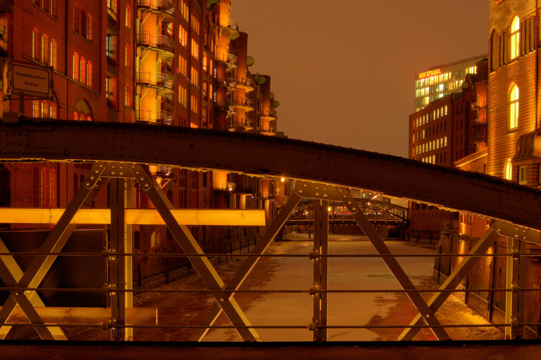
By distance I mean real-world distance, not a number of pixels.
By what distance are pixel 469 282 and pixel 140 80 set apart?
2550 cm

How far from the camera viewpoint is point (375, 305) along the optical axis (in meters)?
38.7

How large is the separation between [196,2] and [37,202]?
37.2 meters

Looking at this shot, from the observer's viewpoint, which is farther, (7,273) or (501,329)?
(501,329)

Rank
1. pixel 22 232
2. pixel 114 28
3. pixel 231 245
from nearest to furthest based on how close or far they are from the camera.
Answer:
pixel 22 232, pixel 114 28, pixel 231 245

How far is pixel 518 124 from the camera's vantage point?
105 ft

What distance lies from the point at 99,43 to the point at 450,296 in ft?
82.3

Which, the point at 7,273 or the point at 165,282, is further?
the point at 165,282

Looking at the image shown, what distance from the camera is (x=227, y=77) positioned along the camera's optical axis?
261 feet

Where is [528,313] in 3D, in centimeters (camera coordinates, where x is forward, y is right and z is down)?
(2661, 1066, 554)

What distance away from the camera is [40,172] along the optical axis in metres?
28.9

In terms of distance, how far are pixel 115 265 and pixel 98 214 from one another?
2063 millimetres

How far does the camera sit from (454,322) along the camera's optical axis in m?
32.0

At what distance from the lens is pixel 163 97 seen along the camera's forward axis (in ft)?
163

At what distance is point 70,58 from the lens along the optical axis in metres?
33.2

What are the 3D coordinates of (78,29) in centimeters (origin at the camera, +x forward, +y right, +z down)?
(3472, -1009, -794)

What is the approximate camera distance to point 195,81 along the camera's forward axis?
6151 cm

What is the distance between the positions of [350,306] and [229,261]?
845 inches

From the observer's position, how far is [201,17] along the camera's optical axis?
64.1m

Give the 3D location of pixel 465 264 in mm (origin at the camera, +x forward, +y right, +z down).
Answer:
(8192, 2478, 1073)

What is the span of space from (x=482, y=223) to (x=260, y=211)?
2912 cm

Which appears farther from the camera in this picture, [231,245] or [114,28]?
[231,245]

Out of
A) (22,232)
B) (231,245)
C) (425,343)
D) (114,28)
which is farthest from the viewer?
(231,245)
